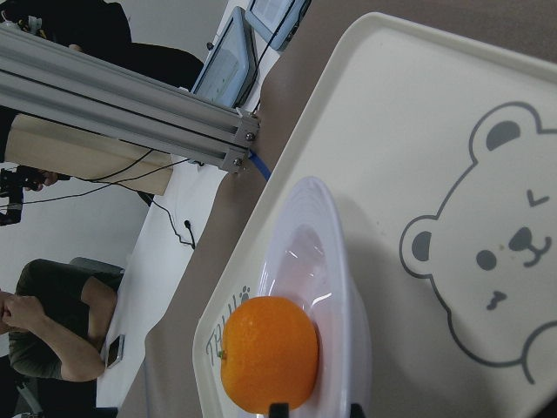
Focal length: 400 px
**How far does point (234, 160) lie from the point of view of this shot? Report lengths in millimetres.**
457 millimetres

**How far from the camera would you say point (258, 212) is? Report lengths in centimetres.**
39 centimetres

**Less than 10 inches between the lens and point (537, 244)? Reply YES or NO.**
YES

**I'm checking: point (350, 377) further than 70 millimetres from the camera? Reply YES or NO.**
YES

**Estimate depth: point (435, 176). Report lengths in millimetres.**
230 millimetres

